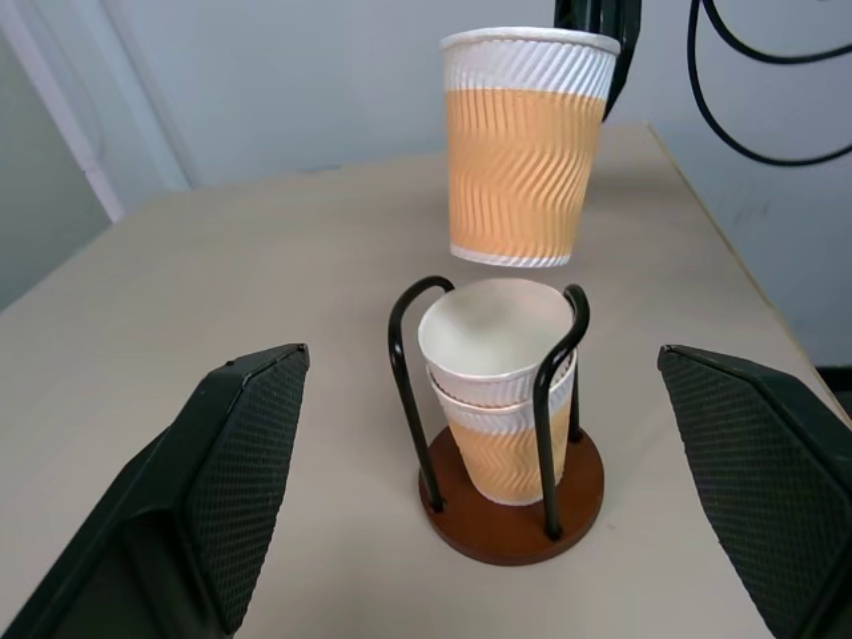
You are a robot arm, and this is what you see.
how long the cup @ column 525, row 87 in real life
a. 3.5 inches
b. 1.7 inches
a.
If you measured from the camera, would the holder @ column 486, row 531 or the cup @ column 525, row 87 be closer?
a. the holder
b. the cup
b.
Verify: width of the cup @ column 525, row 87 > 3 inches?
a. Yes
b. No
b.
